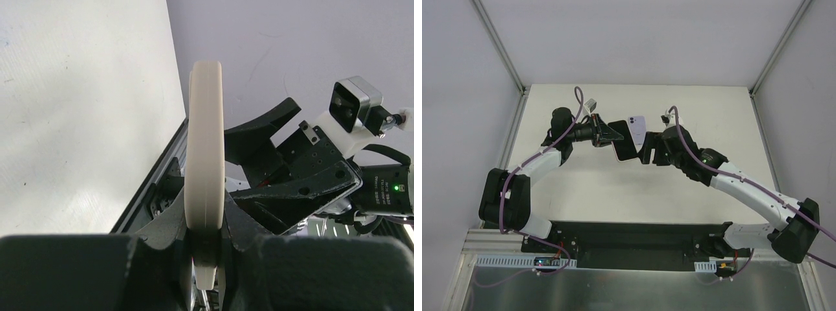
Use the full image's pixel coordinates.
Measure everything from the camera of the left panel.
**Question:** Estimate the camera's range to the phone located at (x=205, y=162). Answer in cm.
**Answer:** 8.2 cm

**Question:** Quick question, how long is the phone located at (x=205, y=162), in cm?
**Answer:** 10.6 cm

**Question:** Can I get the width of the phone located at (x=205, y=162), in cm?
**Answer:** 1.3 cm

